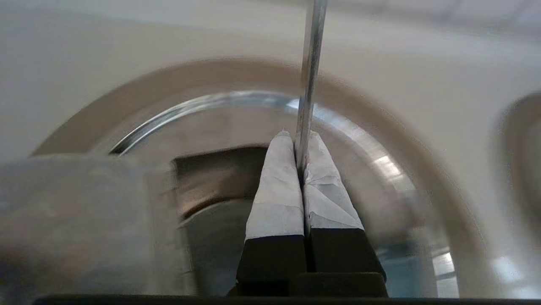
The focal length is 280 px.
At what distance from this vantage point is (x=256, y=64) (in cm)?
25.8

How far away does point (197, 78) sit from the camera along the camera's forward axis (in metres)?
0.236

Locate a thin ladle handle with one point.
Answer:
[310, 72]
